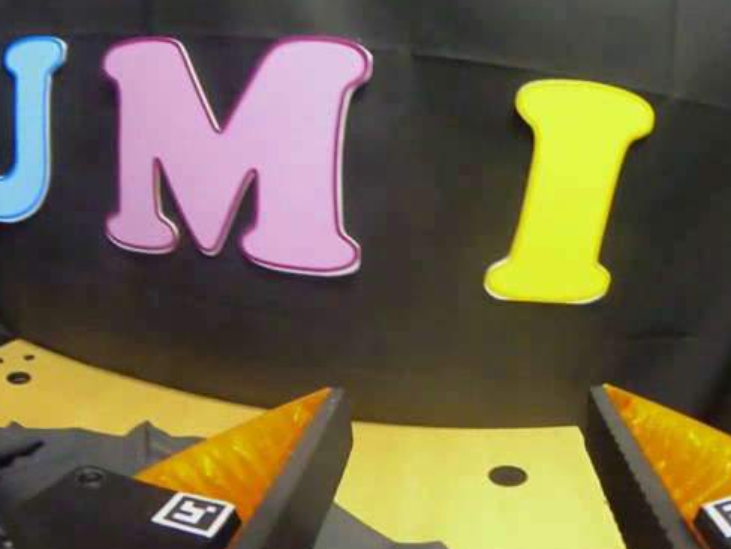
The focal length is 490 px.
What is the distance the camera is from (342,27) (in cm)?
47.4

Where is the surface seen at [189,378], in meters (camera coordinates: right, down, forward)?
(-0.294, 0.203, 0.746)

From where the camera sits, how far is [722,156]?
478 mm

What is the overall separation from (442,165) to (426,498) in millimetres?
476

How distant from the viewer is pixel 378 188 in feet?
1.775

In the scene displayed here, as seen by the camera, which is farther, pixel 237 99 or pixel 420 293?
pixel 420 293

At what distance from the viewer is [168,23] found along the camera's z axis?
492 millimetres

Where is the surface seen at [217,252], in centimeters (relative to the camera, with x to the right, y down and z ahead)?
(-19.2, -2.5, 60.5)

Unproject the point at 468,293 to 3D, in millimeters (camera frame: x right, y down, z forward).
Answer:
(127, 28, 593)

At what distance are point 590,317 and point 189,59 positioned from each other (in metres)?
0.638

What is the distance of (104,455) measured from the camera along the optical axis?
1.885ft

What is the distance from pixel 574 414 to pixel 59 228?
84.8 cm

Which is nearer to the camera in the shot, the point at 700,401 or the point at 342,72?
the point at 342,72

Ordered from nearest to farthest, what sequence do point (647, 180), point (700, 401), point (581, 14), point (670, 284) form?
1. point (581, 14)
2. point (647, 180)
3. point (670, 284)
4. point (700, 401)

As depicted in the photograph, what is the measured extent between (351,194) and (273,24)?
0.246 metres

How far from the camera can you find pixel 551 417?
2.269 ft

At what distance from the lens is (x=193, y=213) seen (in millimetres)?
581

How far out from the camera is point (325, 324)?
25.19 inches

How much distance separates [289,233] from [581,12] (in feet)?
1.511

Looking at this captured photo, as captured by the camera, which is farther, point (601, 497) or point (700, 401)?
point (700, 401)

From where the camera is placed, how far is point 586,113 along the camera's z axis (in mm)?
471

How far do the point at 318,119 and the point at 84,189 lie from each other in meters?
0.365

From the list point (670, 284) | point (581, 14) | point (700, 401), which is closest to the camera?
point (581, 14)
